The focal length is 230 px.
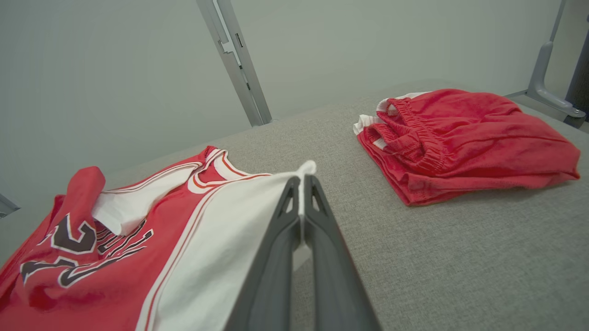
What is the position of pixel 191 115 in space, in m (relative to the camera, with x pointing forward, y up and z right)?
(0.701, 0.158, -0.316)

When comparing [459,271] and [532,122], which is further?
[532,122]

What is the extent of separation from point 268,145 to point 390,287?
0.828 ft

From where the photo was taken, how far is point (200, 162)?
35.9 centimetres

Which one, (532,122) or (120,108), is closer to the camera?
(532,122)

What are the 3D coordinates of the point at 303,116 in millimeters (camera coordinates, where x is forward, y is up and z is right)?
(423, 91, 21)

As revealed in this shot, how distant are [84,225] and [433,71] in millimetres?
925

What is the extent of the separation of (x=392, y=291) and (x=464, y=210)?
3.78 inches

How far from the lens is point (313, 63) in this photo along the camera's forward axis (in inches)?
26.27

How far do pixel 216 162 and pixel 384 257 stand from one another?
268 mm

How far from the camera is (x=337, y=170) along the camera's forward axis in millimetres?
265

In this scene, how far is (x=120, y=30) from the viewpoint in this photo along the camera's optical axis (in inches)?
21.74

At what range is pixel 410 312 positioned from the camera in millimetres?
149

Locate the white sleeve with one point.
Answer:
(230, 238)

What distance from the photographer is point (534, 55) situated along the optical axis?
71.7 centimetres

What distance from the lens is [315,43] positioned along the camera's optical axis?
63.7 cm

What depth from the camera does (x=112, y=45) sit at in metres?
0.567

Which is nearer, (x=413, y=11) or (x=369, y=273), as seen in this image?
(x=369, y=273)
